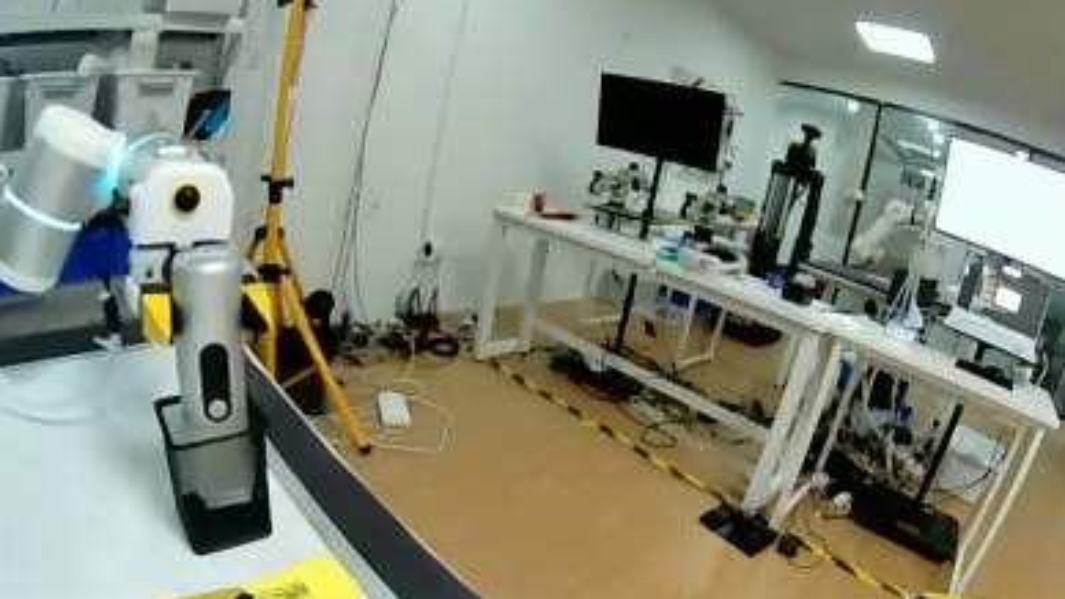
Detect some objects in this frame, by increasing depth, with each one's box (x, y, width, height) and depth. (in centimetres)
- yellow block: [140, 289, 33, 57]; 29.4 cm
- white desk: [769, 313, 291, 281]; 129.1 cm
- white desk: [939, 308, 99, 57]; 162.0 cm
- white power strip: [376, 390, 36, 39]; 210.3 cm
- black monitor: [596, 71, 129, 99]; 236.0 cm

